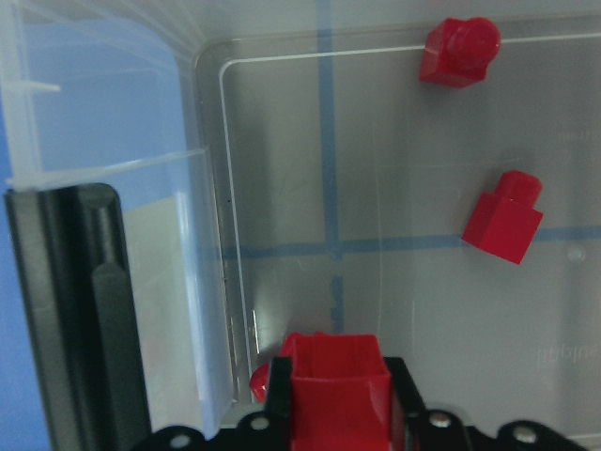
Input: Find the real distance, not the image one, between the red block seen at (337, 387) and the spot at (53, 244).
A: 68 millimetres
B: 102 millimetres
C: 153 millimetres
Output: B: 102 millimetres
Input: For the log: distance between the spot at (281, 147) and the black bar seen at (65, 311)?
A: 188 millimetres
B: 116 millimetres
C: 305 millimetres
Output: A: 188 millimetres
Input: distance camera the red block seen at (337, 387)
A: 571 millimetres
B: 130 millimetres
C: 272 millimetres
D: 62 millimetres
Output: B: 130 millimetres
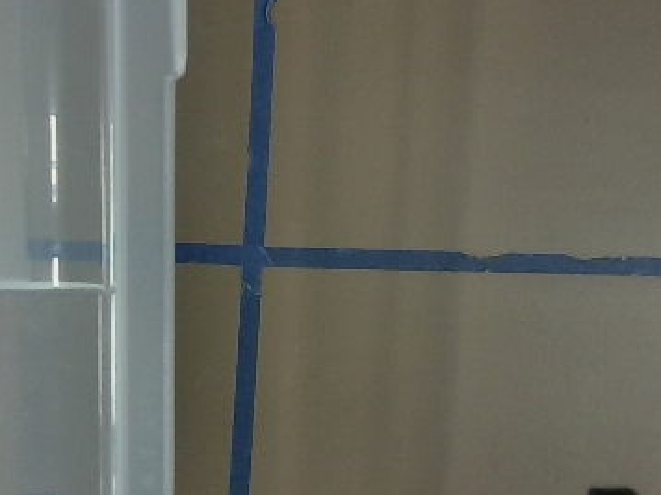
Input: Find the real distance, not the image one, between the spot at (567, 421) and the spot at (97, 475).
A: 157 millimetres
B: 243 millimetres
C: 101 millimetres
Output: B: 243 millimetres
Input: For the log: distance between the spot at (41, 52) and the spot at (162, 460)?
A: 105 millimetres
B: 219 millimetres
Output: B: 219 millimetres
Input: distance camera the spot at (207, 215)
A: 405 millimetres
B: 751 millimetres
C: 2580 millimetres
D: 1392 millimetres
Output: A: 405 millimetres
